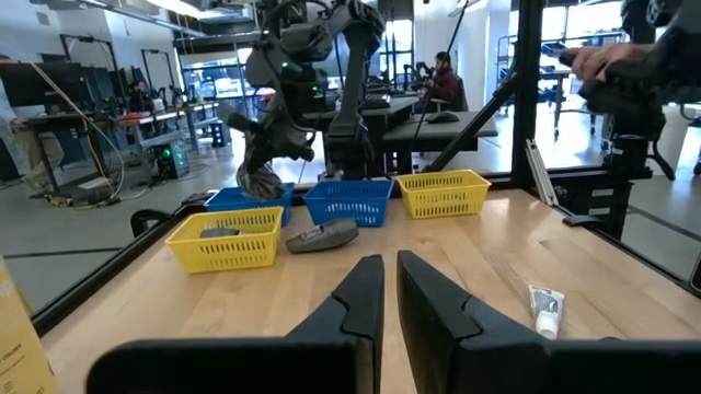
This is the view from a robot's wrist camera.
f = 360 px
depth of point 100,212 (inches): 119.7
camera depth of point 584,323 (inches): 13.9
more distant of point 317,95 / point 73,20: point 73,20
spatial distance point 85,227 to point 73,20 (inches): 108.5
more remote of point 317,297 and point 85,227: point 85,227
